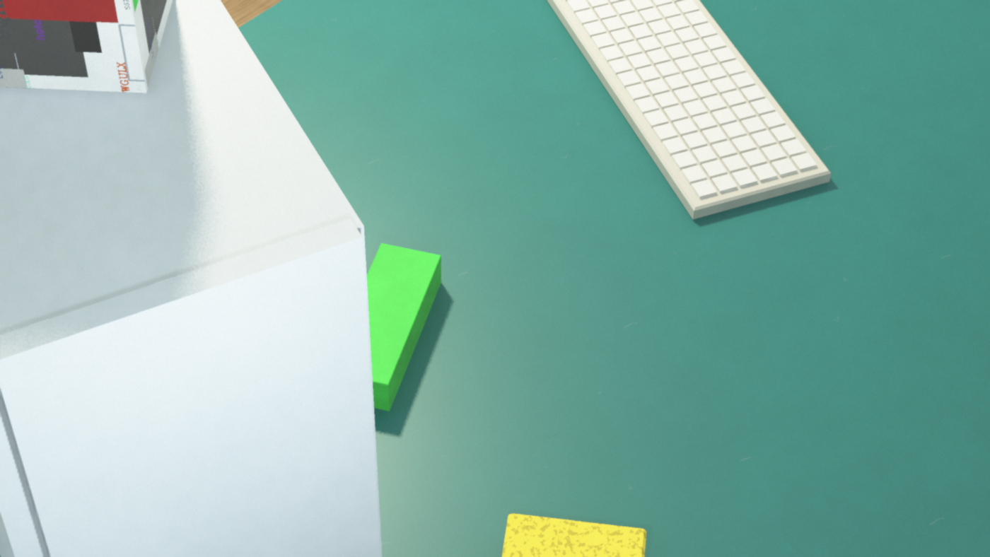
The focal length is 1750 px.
How far do you reckon the block at column 397, row 313 is from the surface at column 416, row 273? About 0.04 m
Roughly how far is the surface at column 966, row 420 from the surface at column 45, row 183 in the actual scene? About 0.80 m
quick q: the surface at column 305, row 151 under 0.4 m from the cam? Yes or no? No
I'd like to know how much farther the surface at column 491, row 57 is than the block at column 397, row 313 from where the camera is. About 0.26 m
In this picture, how far from the camera is the surface at column 416, row 273? About 1.37 m
Q: distance between the surface at column 706, row 213 and the surface at column 305, row 151? About 0.74 m
farther from camera: the surface at column 278, row 78 than the surface at column 966, row 420? Yes or no? Yes
distance from camera to the surface at column 706, row 213? About 1.46 m
